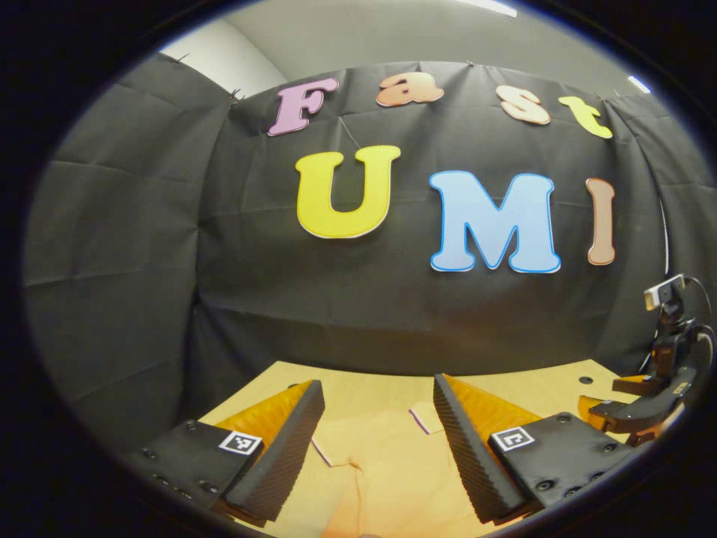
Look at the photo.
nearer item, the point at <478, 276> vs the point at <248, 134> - The point at <478, 276>
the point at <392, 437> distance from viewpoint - 0.371 metres
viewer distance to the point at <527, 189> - 0.549 metres
